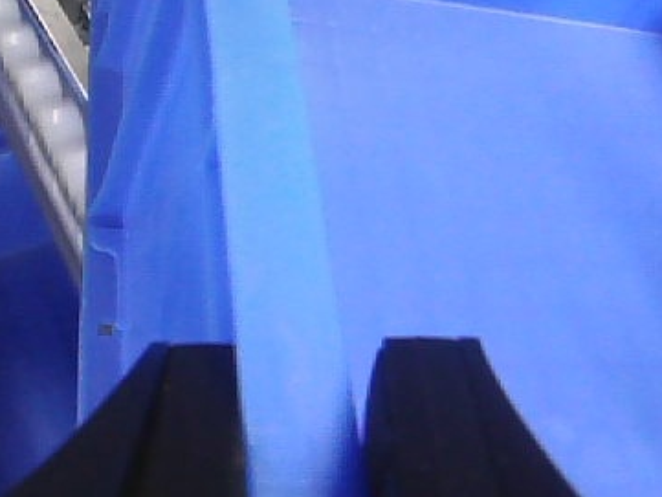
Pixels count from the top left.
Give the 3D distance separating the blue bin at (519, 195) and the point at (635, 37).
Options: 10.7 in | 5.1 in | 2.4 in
5.1 in
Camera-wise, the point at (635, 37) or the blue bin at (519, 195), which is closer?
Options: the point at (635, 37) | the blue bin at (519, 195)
the blue bin at (519, 195)
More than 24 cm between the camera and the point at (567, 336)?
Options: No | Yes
Yes
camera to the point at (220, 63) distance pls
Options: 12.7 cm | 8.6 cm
12.7 cm
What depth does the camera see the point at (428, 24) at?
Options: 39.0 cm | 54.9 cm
39.0 cm
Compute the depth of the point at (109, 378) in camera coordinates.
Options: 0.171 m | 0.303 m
0.303 m
